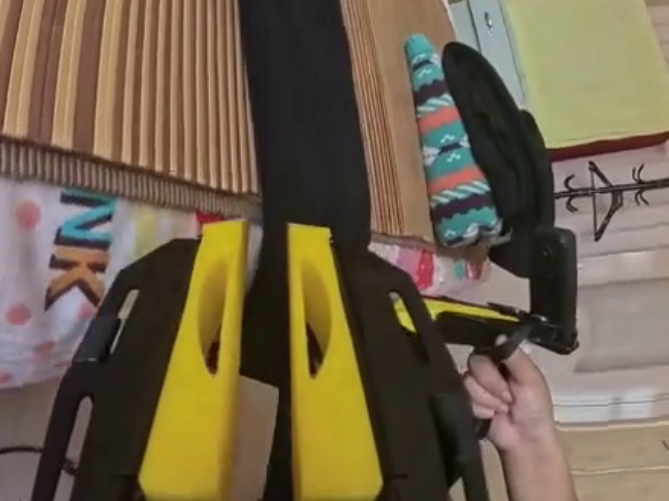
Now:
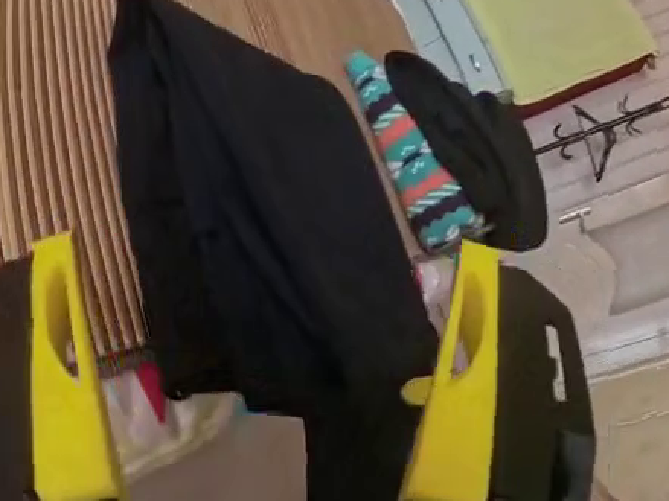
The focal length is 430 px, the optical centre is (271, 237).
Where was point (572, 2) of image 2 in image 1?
[613, 62]
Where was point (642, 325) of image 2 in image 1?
[605, 389]
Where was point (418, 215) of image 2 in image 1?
[441, 205]
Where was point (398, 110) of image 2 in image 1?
[446, 99]
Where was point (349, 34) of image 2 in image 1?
[412, 19]
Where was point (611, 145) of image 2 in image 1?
[617, 208]
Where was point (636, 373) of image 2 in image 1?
[591, 431]
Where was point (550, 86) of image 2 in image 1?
[572, 136]
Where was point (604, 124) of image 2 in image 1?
[614, 186]
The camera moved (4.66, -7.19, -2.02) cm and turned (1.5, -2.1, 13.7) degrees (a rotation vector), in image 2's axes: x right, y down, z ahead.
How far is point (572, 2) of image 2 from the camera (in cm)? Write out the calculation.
Match in image 1: (613, 62)
Lens distortion: too large to triangulate
Depth by eye ≈ 196.5 cm
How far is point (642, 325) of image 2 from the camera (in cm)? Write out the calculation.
Match in image 1: (605, 389)
Lens distortion: too large to triangulate
Depth by eye ≈ 214.0 cm
